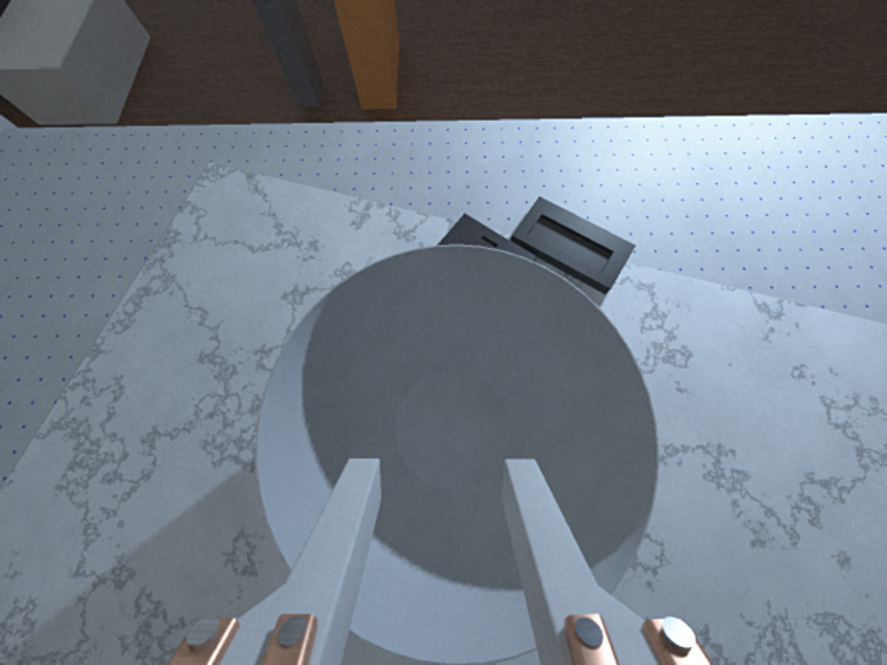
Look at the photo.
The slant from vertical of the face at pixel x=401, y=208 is 86 deg.
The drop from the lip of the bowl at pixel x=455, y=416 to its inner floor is 0.10 m.
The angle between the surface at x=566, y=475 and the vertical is 36 deg.
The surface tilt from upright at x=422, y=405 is 90 deg.
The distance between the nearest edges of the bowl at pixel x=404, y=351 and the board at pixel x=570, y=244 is 0.09 m.
